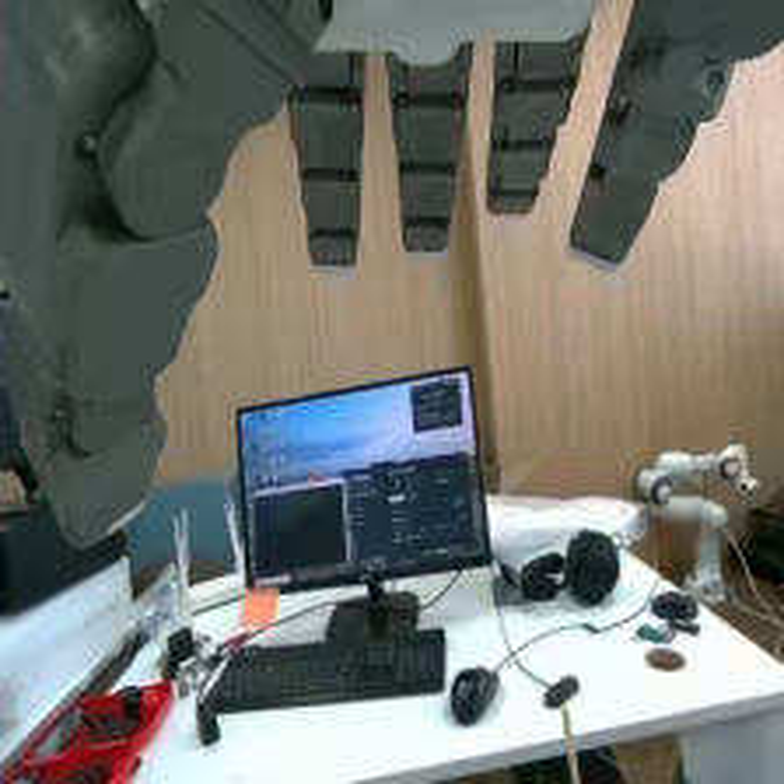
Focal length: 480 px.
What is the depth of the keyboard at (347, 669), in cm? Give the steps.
Real span ~ 43.0 cm
Endpoints: (217, 682), (443, 661)
Apparent span = sqrt((443 - 217)**2 + (682 - 661)**2) = 227 px
Distance from the camera = focal length * real span / apparent span = 480 * 43.0 / 227 = 90.9 cm
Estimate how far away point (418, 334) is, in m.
2.78
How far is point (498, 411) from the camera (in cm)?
256.8
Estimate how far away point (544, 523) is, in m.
1.10
